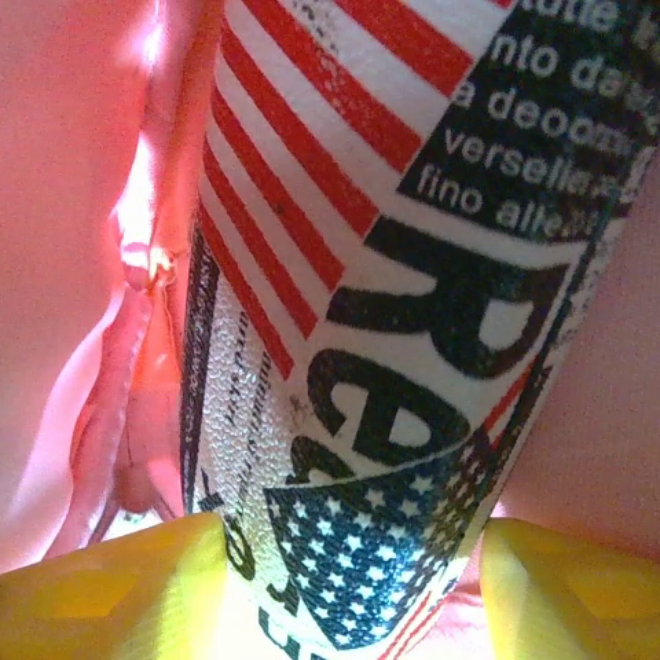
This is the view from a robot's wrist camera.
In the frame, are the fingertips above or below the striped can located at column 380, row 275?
The fingertips appear below the striped can located at column 380, row 275 in the frame.
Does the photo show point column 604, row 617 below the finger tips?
Yes.
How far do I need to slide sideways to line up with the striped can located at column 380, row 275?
That's 0.3 cm right.
